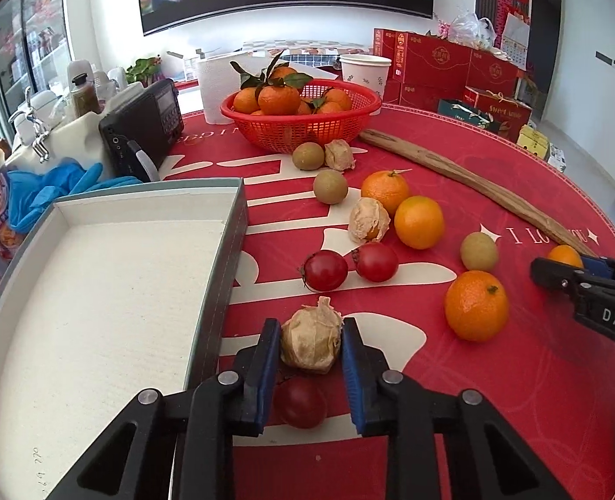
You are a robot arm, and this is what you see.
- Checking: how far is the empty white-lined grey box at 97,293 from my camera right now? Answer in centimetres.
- about 14.5 cm
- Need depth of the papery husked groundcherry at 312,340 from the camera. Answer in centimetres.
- about 10.6 cm
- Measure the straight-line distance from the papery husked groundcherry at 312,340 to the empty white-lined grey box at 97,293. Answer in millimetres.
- about 155 mm
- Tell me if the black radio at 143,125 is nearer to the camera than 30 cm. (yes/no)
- yes
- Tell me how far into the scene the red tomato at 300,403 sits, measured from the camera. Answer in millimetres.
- about 92 mm
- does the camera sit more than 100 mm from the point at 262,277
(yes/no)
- yes
